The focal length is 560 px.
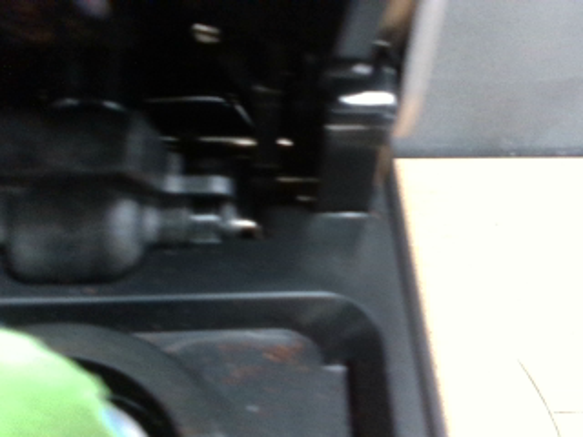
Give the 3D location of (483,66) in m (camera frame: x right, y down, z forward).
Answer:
(0.151, -0.125, 0.463)

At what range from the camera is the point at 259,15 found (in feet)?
0.297

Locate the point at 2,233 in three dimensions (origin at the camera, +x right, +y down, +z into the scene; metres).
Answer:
(-0.050, 0.003, 0.094)

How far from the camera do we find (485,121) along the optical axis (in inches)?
19.78

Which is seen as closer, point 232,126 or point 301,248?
point 301,248

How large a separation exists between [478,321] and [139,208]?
1.158 feet

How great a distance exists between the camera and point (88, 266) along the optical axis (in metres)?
0.093

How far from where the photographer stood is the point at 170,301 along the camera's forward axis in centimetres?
9.4

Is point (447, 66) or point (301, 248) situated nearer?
point (301, 248)

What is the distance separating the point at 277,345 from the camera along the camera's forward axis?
0.098m

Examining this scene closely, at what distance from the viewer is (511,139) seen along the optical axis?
519mm

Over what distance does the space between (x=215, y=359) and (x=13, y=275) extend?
0.036m

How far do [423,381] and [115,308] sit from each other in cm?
5.1

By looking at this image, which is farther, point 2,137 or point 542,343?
point 542,343

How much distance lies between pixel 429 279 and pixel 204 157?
339 mm

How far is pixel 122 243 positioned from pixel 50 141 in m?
0.026

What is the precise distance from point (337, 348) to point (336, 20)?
0.054 metres

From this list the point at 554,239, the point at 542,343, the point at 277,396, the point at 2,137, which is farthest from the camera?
the point at 554,239

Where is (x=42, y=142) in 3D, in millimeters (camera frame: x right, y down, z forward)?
(-33, -10, 73)

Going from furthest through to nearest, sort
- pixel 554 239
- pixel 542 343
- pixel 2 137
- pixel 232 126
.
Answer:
pixel 554 239 → pixel 542 343 → pixel 232 126 → pixel 2 137

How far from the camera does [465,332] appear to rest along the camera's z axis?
398 mm

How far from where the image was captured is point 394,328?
9.2 cm

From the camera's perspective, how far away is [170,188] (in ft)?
0.302
